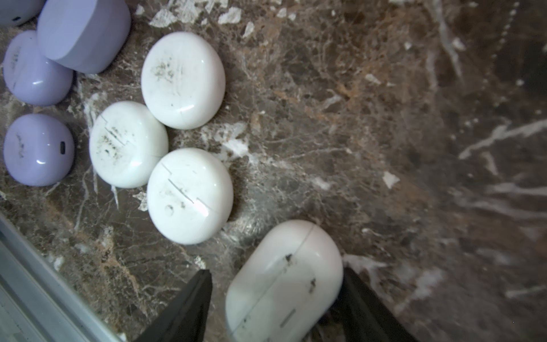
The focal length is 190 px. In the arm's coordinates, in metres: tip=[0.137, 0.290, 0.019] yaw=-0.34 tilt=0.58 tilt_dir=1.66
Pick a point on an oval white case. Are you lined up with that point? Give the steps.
Oval white case: pixel (284, 281)
Where the gripper would land: (272, 280)
Offset right in the picture ~ 0.009 m
Offset up in the picture ~ 0.006 m
Picture right, in the arm's axes = (cos(yaw), sin(yaw)) = (cos(-0.34), sin(-0.34)) = (0.943, -0.333)
Picture up, in the arm's axes = (-sin(yaw), cos(yaw)) = (0.333, 0.943)
Move = offset right * picture right + offset up * picture up = 0.009 * (0.943, -0.333) + 0.006 * (0.333, 0.943) = (0.010, 0.003) m
Target = tip + move = (0.137, 0.290) + (0.010, 0.003) = (0.147, 0.293) m
Distance to move = sqrt(0.010**2 + 0.003**2) = 0.010 m
Lined up (within 0.02 m)? 0.010 < 0.02, so yes
